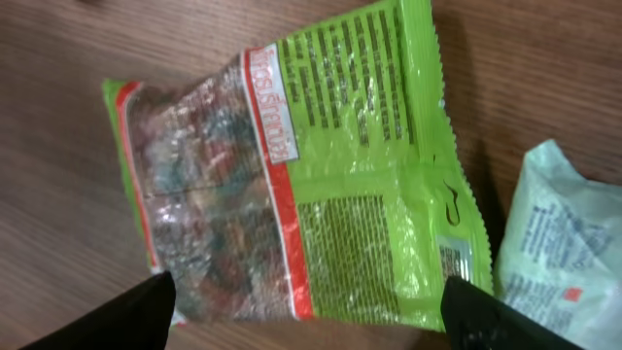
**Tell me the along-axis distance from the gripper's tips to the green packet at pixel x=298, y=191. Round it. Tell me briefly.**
Still 4 centimeters.

